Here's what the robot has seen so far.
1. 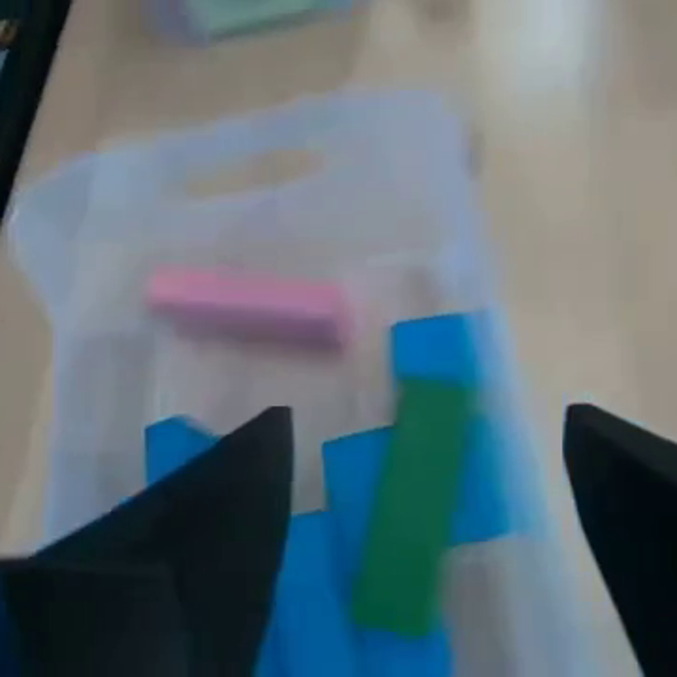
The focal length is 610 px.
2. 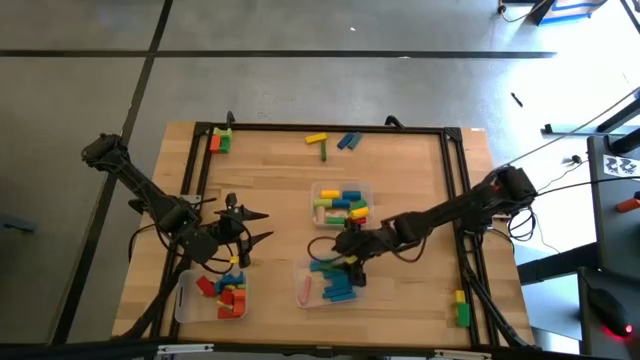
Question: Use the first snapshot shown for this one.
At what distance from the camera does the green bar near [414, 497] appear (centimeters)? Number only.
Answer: 17.8

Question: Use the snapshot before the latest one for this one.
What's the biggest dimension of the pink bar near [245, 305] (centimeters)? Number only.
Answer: 7.4

